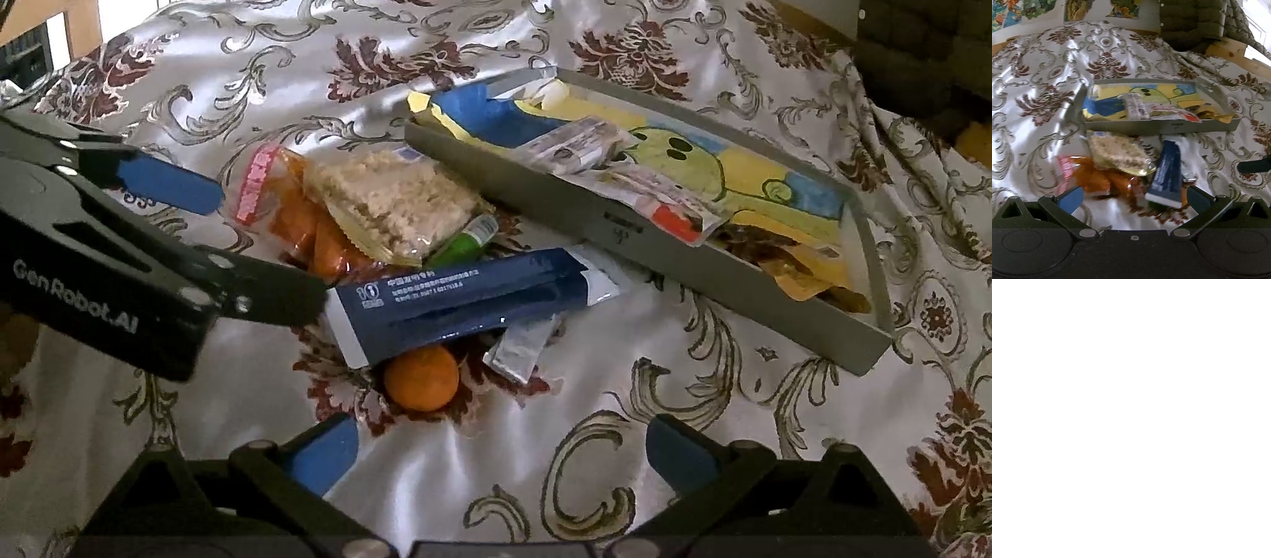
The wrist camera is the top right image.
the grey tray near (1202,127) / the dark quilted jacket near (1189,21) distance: 75.6 centimetres
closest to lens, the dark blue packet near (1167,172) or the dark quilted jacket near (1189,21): The dark blue packet
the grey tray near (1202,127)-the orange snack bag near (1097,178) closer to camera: The orange snack bag
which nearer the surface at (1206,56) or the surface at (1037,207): The surface at (1037,207)
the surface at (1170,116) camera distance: 29.0 centimetres
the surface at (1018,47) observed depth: 57.0 centimetres
